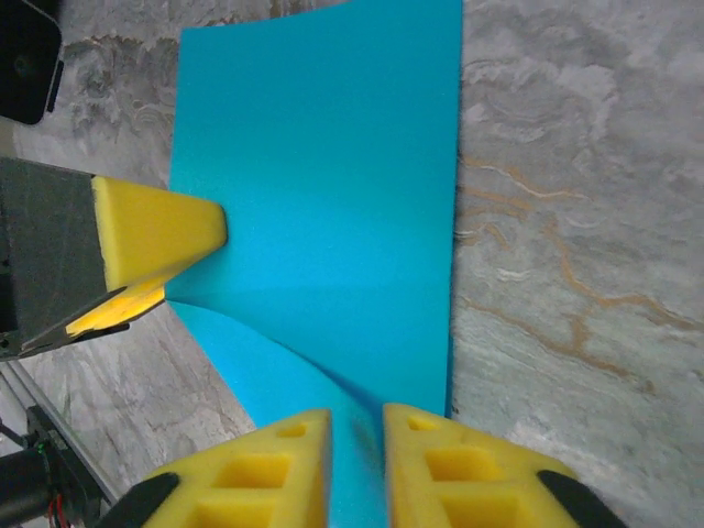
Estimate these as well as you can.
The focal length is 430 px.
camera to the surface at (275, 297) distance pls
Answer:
145 mm.
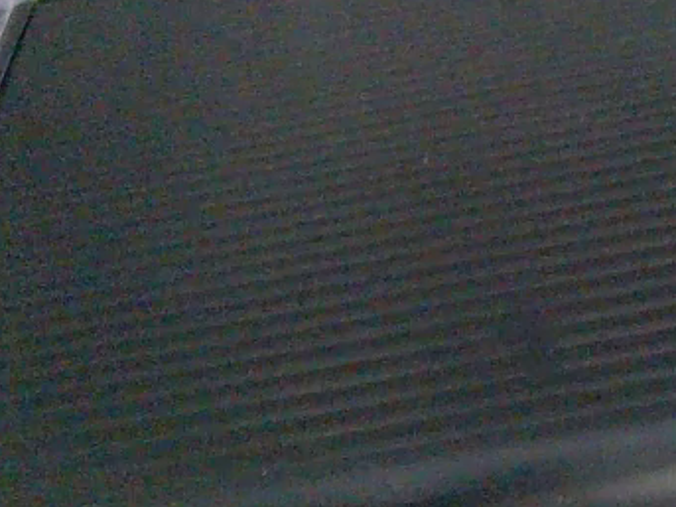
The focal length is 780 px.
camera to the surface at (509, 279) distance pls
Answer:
150 mm.
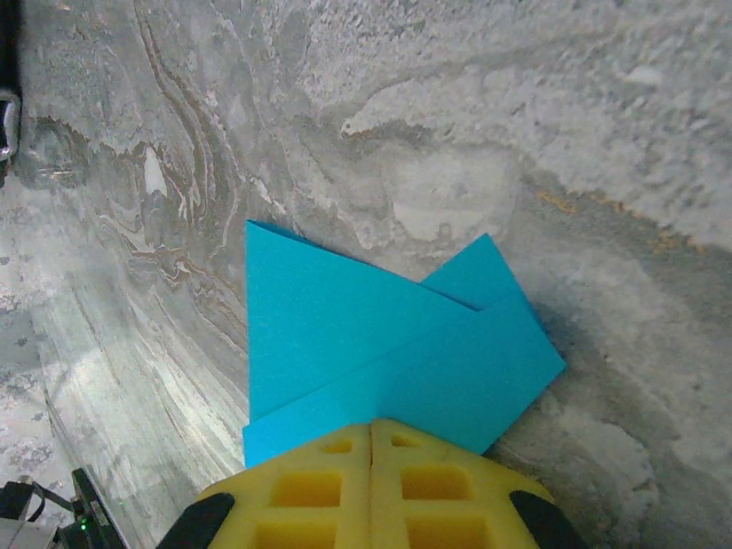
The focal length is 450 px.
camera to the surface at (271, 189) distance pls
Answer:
110 mm.
